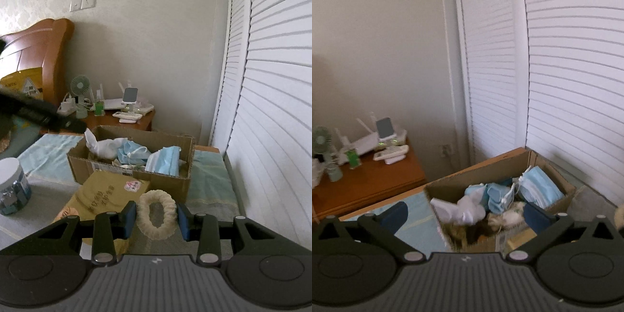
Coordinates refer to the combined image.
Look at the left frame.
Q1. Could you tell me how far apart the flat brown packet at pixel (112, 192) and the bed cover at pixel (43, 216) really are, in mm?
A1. 151

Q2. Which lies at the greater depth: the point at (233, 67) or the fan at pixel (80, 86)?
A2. fan at pixel (80, 86)

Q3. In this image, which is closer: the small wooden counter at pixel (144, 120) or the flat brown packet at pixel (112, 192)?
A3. flat brown packet

